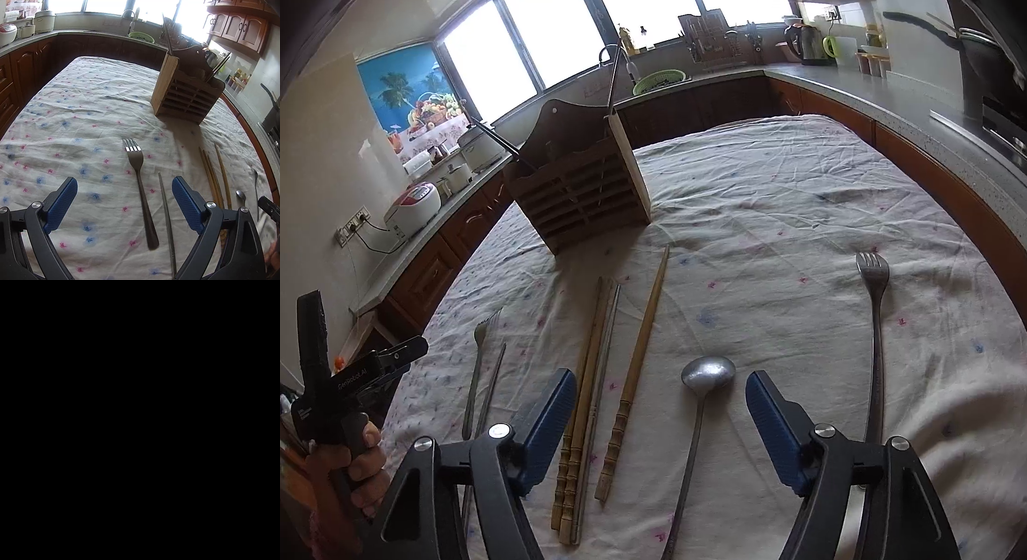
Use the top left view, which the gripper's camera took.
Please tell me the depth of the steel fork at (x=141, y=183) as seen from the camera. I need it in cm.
17.8 centimeters
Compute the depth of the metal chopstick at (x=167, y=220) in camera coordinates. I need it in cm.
15.5 centimeters
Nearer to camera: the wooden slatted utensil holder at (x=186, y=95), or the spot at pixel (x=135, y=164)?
the spot at pixel (x=135, y=164)
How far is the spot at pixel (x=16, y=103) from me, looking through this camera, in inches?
26.1 inches
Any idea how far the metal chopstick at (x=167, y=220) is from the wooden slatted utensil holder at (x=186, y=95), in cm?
24.1 centimeters
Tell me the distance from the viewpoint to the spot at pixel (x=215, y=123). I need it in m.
0.393 meters
